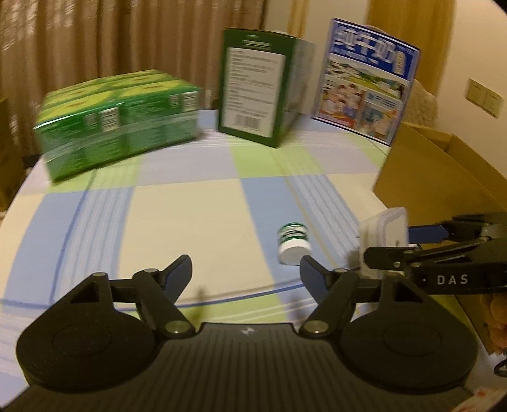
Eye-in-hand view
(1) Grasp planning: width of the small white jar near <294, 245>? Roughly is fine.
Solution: 3 cm
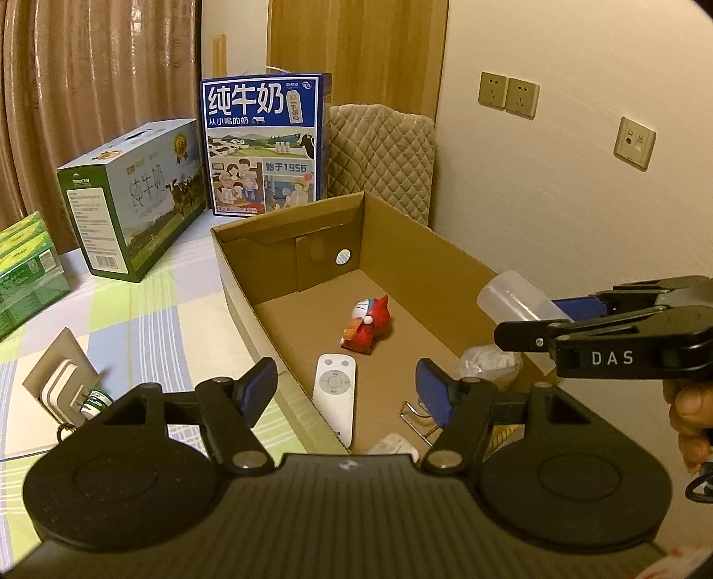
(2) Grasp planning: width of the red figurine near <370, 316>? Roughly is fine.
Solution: 4 cm
